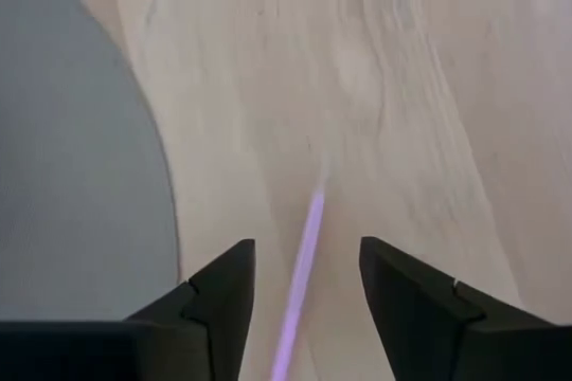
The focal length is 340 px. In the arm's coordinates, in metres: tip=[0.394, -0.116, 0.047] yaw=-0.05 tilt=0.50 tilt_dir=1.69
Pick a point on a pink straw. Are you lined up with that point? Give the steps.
Pink straw: at (313, 222)
Spot straight below the gripper: (306, 247)
Error right in the picture ≈ 0.002 m
Error up in the picture ≈ 0.011 m
Picture right, in the arm's axes = (cos(yaw), sin(yaw)) = (cos(-0.05), sin(-0.05)) = (0.999, -0.050)
Picture up, in the arm's axes = (-sin(yaw), cos(yaw)) = (0.050, 0.999)
Move = error right × picture right + error up × picture up = 0.002 × (0.999, -0.050) + 0.011 × (0.050, 0.999) = (0.003, 0.011) m
Goal = tip + move = (0.394, -0.116) + (0.003, 0.011) = (0.397, -0.105) m
Length of the move = √(0.003² + 0.011²) = 0.011 m
Lined up (within 0.02 m)? 0.011 < 0.02, so yes
